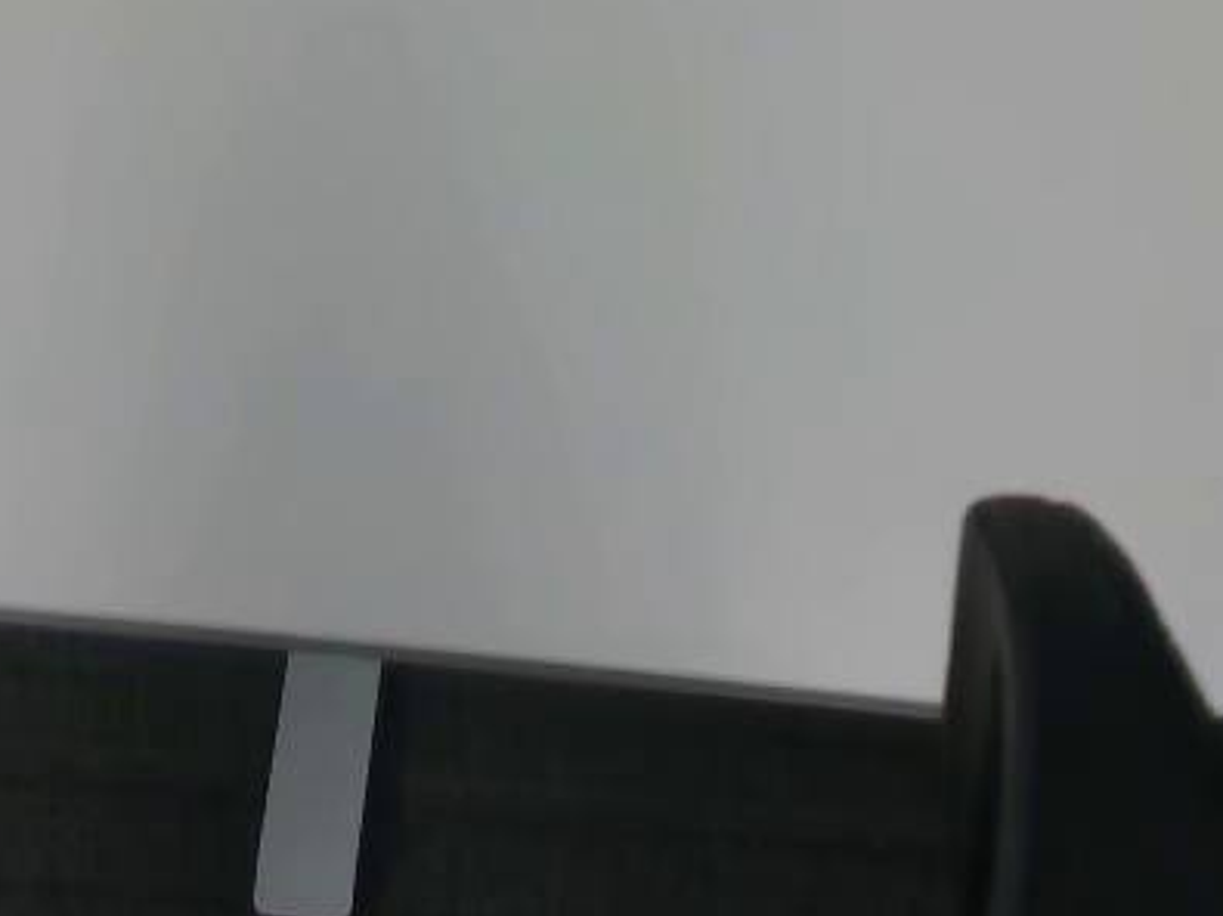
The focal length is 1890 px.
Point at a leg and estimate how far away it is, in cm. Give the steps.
Location: (304, 874)
Edges: (271, 782), (363, 793)
Apparent size = sqrt((363 - 271)^2 + (793 - 782)^2) = 93 px
True size ≈ 6.1 cm
Depth = focal length * true size / apparent size = 1890 * 6.1 / 93 = 124.0 cm
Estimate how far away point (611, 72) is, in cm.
53.4
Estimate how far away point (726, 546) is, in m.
0.477
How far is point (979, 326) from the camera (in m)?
0.502
